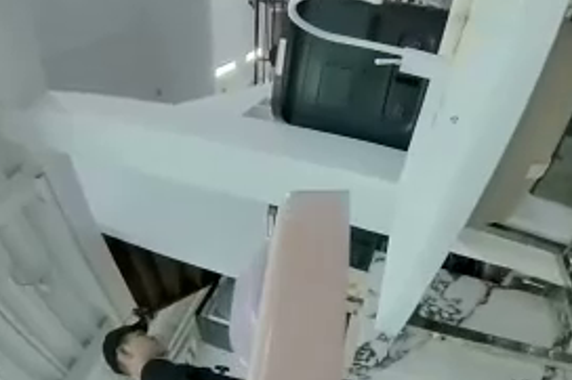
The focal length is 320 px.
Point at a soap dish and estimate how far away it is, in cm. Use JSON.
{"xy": [295, 326], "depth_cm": 9.3}
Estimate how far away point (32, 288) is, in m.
1.891
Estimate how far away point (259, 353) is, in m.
0.089
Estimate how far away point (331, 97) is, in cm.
115.0
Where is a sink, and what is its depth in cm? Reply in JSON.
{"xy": [360, 85], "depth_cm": 109.5}
